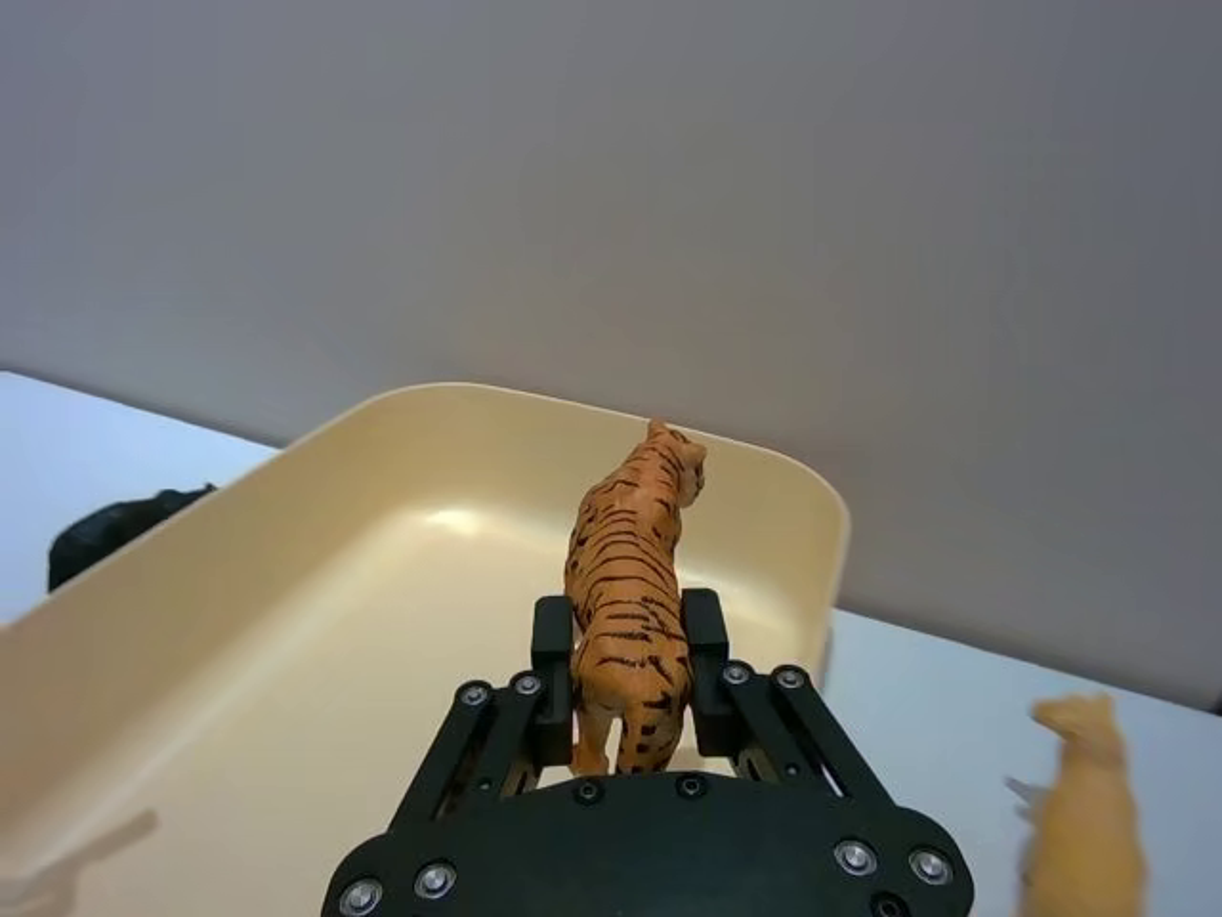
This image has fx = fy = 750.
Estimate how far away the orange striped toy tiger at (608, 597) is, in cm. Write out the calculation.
Actual size ≈ 2.6 cm
Opposite edges: (566, 594), (678, 602)
Apparent size = √((678 - 566)² + (602 - 594)²) = 112 px
Depth = focal length × actual size / apparent size = 750 × 2.6 / 112 = 17.4 cm
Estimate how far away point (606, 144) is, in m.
0.312
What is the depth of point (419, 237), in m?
0.374
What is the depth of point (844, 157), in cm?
27.9
